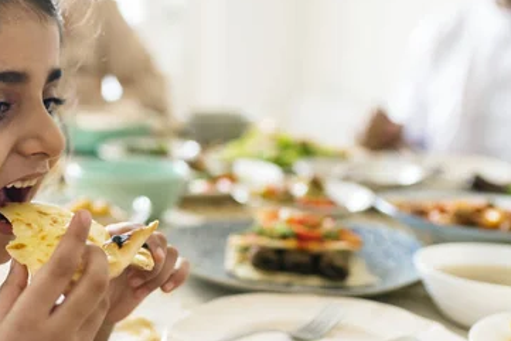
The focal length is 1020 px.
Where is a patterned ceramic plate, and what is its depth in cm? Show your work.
Location: (374, 255)
Edges: (170, 241), (414, 269)
Size in pixels = sqrt((414 - 170)^2 + (269 - 241)^2) = 246 px
True size ≈ 26.5 cm
Distance = focal length * true size / size in pixels = 1020 * 26.5 / 246 = 109.9 cm
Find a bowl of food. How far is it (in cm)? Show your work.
Location: (309, 195)
Edges: (235, 191), (374, 198)
Size in pixels = sqrt((374 - 235)^2 + (198 - 191)^2) = 139 px
True size ≈ 18.2 cm
Distance = focal length * true size / size in pixels = 1020 * 18.2 / 139 = 133.6 cm
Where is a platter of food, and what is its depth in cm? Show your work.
Location: (299, 255)
Edges: (169, 238), (412, 263)
Size in pixels = sqrt((412 - 169)^2 + (263 - 238)^2) = 244 px
True size ≈ 25.5 cm
Distance = focal length * true size / size in pixels = 1020 * 25.5 / 244 = 106.6 cm
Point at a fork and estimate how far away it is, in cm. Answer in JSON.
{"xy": [295, 334], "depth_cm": 90.1}
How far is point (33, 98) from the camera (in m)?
0.849
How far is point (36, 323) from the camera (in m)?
0.772
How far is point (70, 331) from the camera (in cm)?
78.3
